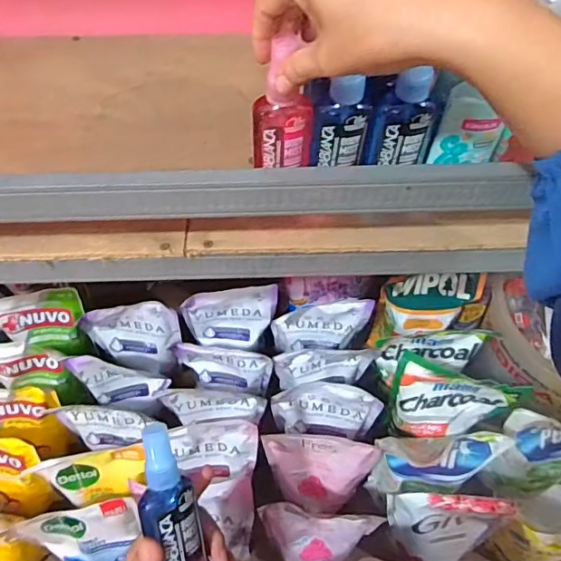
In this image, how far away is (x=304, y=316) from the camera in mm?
689

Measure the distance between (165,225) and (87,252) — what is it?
65mm

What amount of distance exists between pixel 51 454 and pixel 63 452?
0.018m

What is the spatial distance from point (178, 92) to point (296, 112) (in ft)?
0.647

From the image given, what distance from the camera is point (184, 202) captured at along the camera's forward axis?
34.7 centimetres

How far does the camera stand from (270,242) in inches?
16.02

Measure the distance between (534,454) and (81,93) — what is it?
25.93 inches

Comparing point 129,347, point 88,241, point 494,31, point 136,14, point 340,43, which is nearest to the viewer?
point 494,31

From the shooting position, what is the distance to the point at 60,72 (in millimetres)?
523

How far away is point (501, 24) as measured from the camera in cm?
22.5

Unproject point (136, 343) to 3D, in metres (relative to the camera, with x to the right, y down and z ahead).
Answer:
(-0.209, 0.092, 0.722)

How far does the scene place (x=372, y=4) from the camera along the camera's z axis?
24.3 centimetres

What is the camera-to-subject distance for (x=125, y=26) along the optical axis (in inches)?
21.82

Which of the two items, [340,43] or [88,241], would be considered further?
[88,241]

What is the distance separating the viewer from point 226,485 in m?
0.527

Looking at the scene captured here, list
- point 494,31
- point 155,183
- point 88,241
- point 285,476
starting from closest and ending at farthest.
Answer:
point 494,31
point 155,183
point 88,241
point 285,476

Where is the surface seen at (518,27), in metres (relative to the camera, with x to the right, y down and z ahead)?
(0.103, -0.109, 0.224)

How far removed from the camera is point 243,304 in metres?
0.698

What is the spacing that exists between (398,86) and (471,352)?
16.25 inches

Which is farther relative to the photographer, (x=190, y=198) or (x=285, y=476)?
(x=285, y=476)

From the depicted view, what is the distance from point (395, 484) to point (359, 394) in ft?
0.403

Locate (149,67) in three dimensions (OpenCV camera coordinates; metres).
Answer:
(-0.136, -0.222, 0.526)

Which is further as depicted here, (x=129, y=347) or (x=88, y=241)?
(x=129, y=347)
